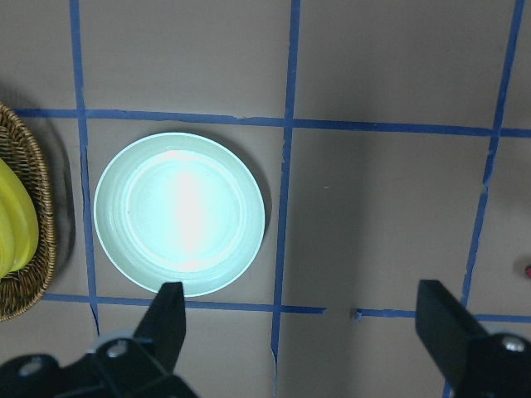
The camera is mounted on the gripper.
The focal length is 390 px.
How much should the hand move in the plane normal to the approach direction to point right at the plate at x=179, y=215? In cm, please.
Go 13.0 centimeters to the left and 4.7 centimeters down.

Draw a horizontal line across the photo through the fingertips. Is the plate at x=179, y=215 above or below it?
The plate at x=179, y=215 appears above the fingertips in the photo.

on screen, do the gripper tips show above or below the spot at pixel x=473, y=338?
In the image, the gripper tips are above the spot at pixel x=473, y=338.

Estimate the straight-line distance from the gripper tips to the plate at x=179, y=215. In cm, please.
It's 33.1 centimeters.

